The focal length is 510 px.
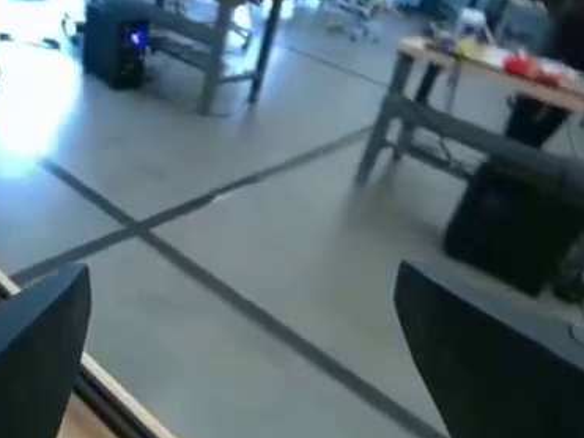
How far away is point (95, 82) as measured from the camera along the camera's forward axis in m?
3.502

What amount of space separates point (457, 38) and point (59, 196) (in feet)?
6.921

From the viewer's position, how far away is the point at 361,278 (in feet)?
7.689

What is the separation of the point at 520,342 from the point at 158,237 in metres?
2.228

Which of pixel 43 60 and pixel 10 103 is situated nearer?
pixel 10 103

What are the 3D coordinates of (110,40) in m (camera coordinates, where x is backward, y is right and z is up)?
(-3.347, -1.241, 1.230)

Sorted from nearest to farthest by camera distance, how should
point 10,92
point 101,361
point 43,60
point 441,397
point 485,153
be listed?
point 441,397 < point 101,361 < point 485,153 < point 10,92 < point 43,60

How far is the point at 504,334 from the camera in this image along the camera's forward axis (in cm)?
8.2

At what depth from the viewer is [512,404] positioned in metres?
0.081

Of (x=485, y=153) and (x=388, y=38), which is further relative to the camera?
(x=388, y=38)

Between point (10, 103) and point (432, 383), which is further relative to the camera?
point (10, 103)

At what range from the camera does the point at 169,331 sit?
176.8 centimetres

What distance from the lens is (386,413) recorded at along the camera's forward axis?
173.7cm

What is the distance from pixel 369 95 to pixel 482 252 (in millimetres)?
2392

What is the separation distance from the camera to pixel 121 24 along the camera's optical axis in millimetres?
3285

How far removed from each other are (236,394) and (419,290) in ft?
5.338

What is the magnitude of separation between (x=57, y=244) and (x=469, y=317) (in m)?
2.131

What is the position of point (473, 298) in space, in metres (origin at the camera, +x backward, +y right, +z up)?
(-0.091, 0.029, -0.013)

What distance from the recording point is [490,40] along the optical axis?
2812mm

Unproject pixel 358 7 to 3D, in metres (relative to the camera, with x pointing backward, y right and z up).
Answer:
(-6.400, 0.781, 2.587)

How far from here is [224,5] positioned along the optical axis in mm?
3188

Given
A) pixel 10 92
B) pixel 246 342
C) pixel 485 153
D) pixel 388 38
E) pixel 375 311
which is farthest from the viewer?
pixel 388 38

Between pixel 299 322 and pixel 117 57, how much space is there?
7.864ft
